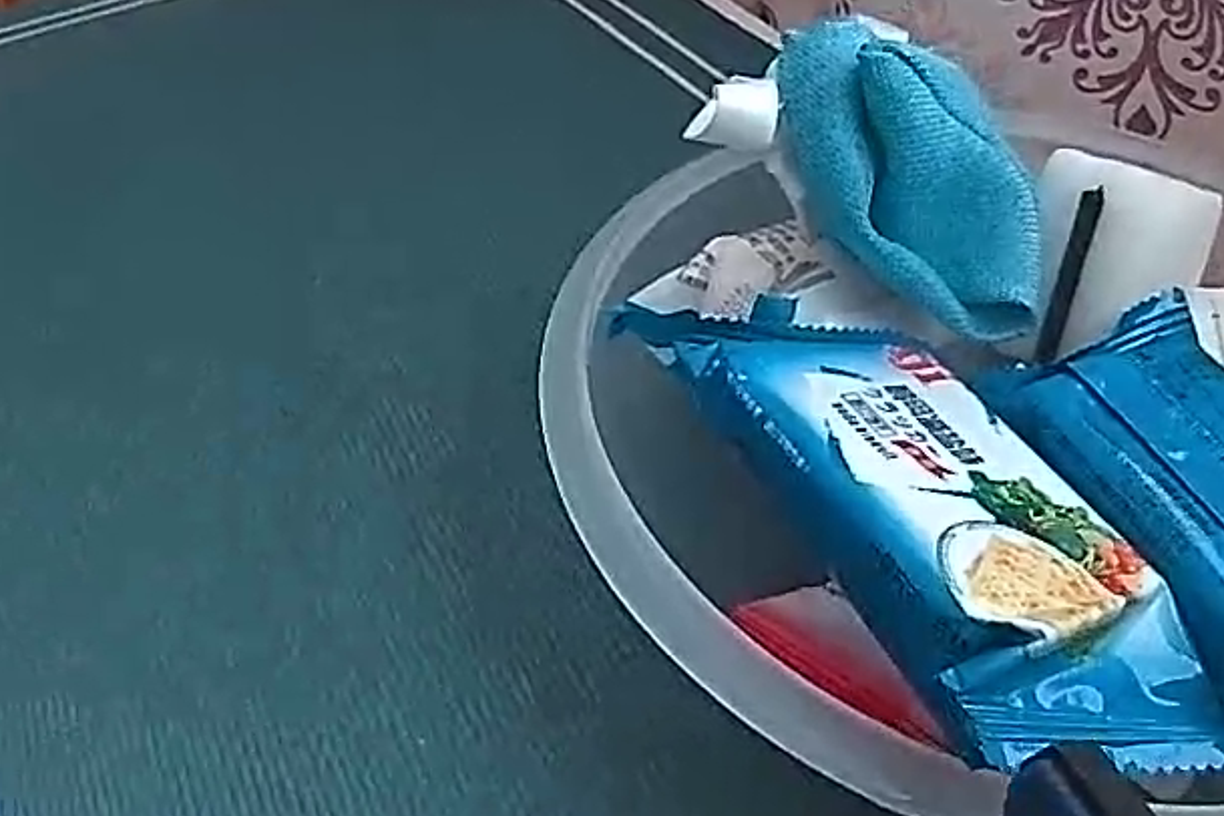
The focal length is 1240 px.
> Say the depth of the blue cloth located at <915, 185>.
0.209 m
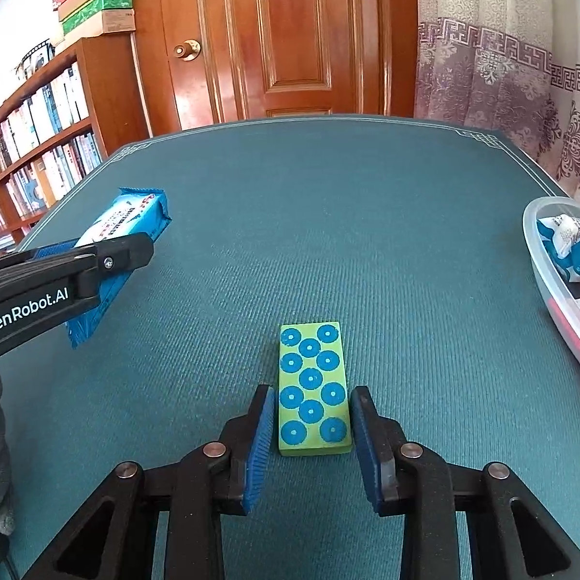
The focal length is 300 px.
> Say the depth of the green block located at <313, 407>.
0.115 m
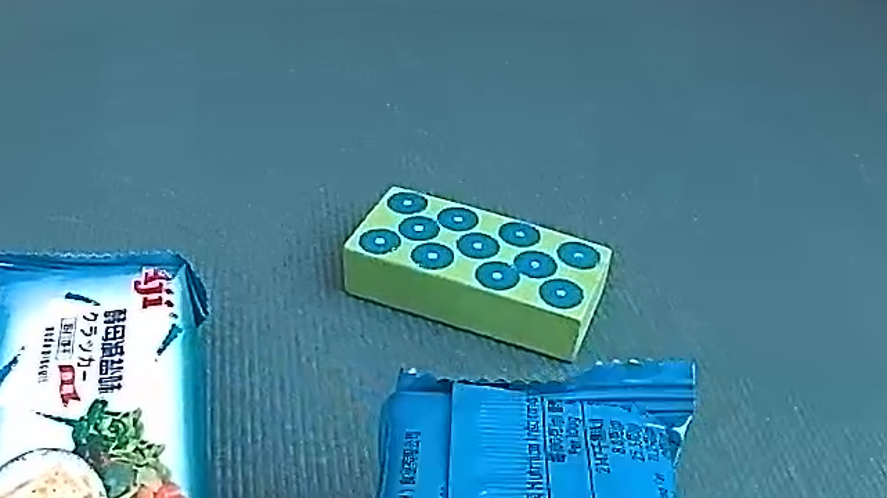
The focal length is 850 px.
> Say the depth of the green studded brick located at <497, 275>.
0.196 m
